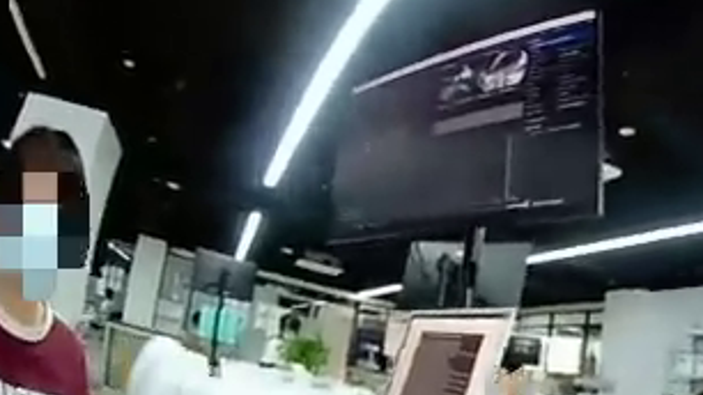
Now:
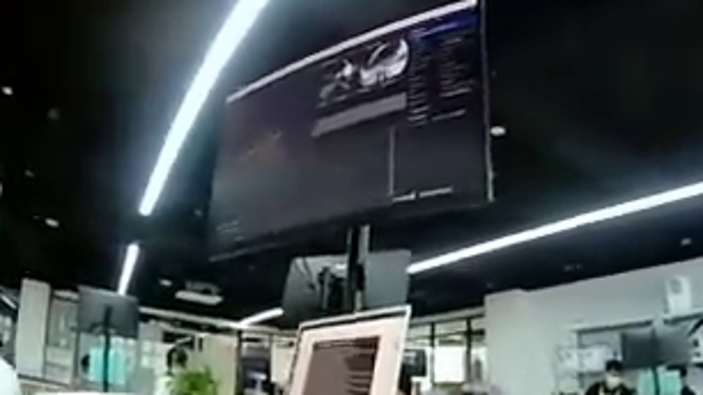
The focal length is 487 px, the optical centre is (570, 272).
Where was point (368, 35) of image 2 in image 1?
[488, 41]
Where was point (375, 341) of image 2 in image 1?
[479, 339]
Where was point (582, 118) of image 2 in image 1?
out of view
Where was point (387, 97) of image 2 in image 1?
[505, 104]
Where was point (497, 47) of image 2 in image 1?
[623, 50]
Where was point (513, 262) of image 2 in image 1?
[634, 262]
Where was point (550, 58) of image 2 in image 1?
[681, 62]
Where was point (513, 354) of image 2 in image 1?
[628, 353]
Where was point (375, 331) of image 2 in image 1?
[480, 329]
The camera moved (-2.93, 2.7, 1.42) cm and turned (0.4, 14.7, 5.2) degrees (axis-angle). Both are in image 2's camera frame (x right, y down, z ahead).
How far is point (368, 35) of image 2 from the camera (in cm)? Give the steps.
Match in image 1: (488, 41)
Lens distortion: too large to triangulate
Estimated depth ≈ 72.1 cm
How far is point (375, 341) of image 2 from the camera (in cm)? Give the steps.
Match in image 1: (479, 339)
Lens distortion: too large to triangulate
Estimated depth ≈ 67.5 cm
